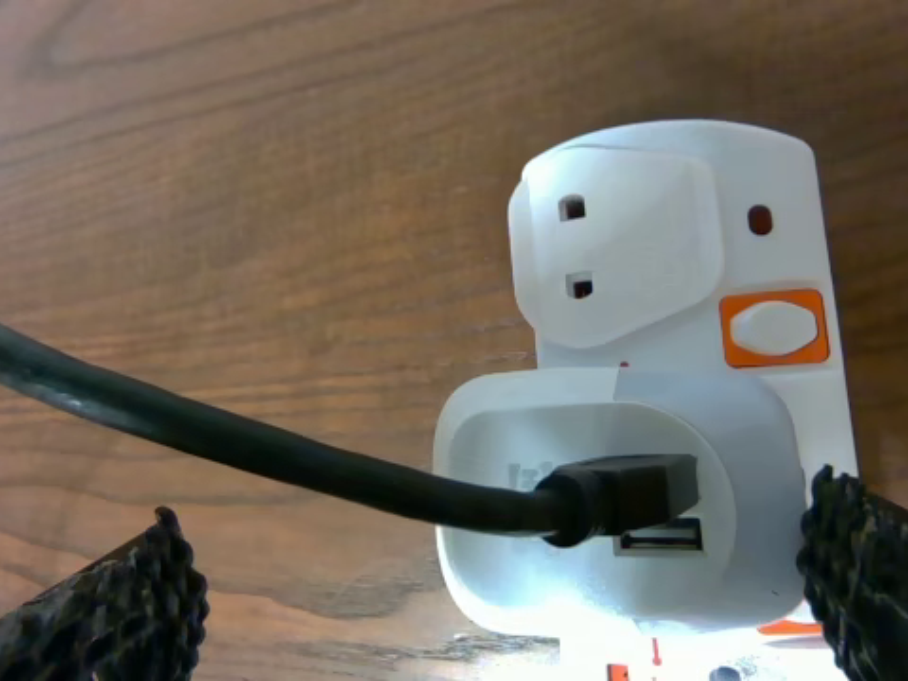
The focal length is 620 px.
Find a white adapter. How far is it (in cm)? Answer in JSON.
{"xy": [670, 254], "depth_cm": 13.4}
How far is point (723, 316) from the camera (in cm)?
13.0
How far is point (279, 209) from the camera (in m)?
0.22
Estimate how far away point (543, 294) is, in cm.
14.4
